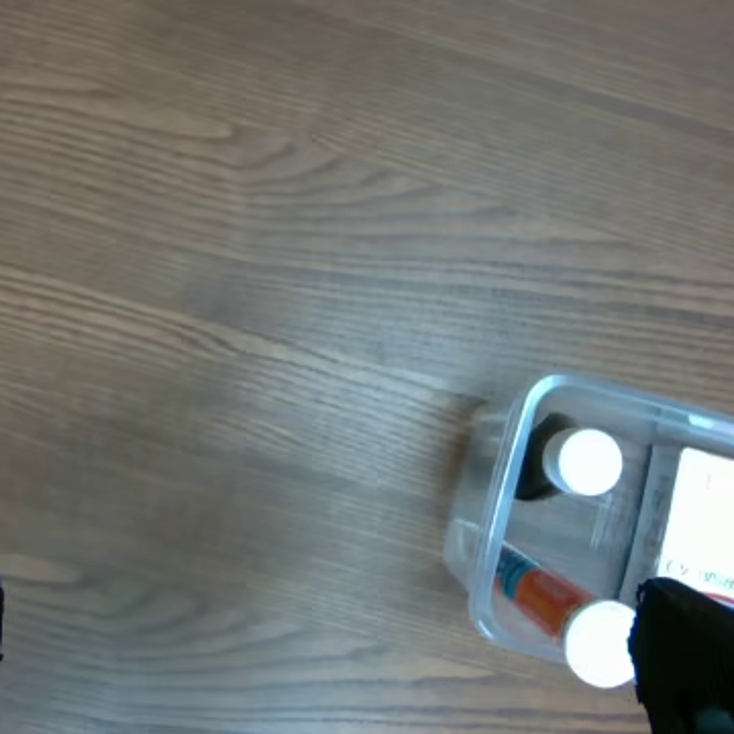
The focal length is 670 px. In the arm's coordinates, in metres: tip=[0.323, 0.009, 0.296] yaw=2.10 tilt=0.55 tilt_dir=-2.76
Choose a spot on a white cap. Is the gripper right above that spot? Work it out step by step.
White cap: pixel (594, 641)
Going straight down, the gripper lands at: (265, 465)
Offset right in the image ≈ 0.129 m
Offset up in the image ≈ -0.060 m
Image right, in the arm's axes = (cos(yaw), sin(yaw)) = (cos(2.10), sin(2.10)) = (-0.505, 0.863)
Image up, in the arm's axes = (-sin(yaw), cos(yaw)) = (-0.863, -0.505)
Move = offset right × image right + offset up × image up = 0.129 × (-0.505, 0.863) + (-0.060) × (-0.863, -0.505) = (-0.013, 0.142) m
New position = tip + move = (0.323, 0.009) + (-0.013, 0.142) = (0.310, 0.151) m
Distance to move = √((-0.013)² + 0.142²) = 0.143 m
Lined up (within 0.02 m)? 0.143 ≥ 0.02, so no
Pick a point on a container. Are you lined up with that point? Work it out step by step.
Container: pixel (590, 537)
Going straight down, the gripper lands at: (265, 465)
Offset right in the image ≈ 0.202 m
Offset up in the image ≈ -0.043 m
Image right, in the arm's axes = (cos(yaw), sin(yaw)) = (cos(2.10), sin(2.10)) = (-0.505, 0.863)
Image up, in the arm's axes = (-sin(yaw), cos(yaw)) = (-0.863, -0.505)
Move = offset right × image right + offset up × image up = 0.202 × (-0.505, 0.863) + (-0.043) × (-0.863, -0.505) = (-0.065, 0.196) m
New position = tip + move = (0.323, 0.009) + (-0.065, 0.196) = (0.258, 0.205) m
Distance to move = √((-0.065)² + 0.196²) = 0.206 m
Lined up (within 0.02 m)? 0.206 ≥ 0.02, so no
